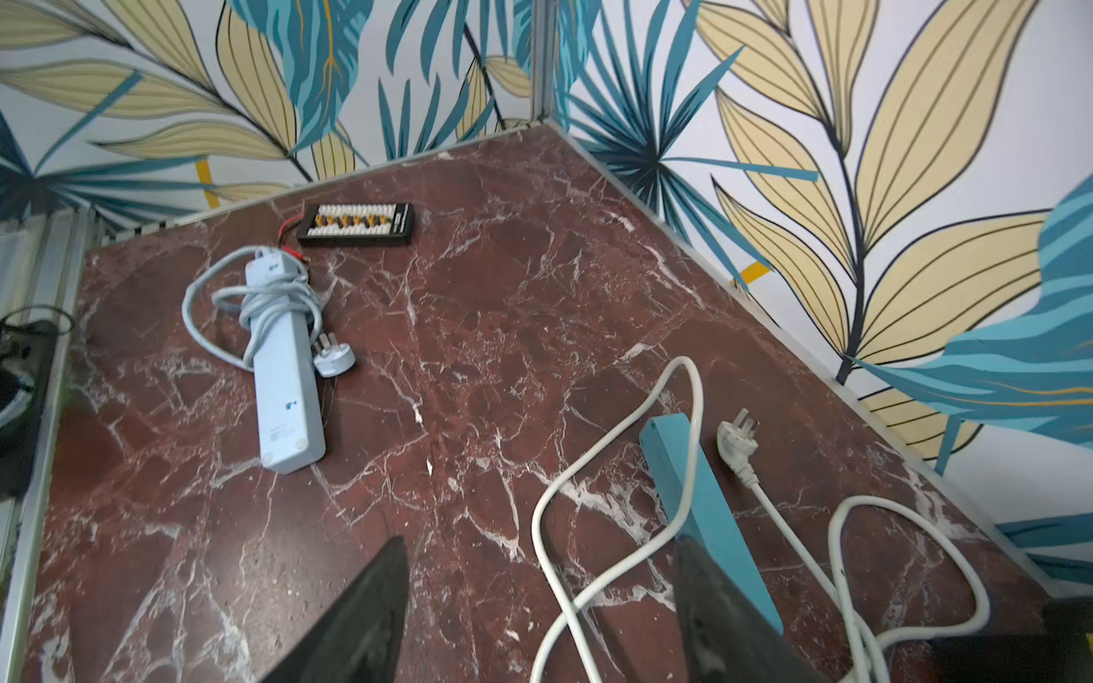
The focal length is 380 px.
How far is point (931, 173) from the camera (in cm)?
32.0
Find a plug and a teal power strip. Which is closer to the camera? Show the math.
Plug: pixel (336, 359), depth: about 38.6 cm
Teal power strip: pixel (711, 525), depth: about 29.0 cm
Depths: 29.0 < 38.6
Closer to the camera: teal power strip
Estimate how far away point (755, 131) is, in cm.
43.2
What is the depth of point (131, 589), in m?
0.297
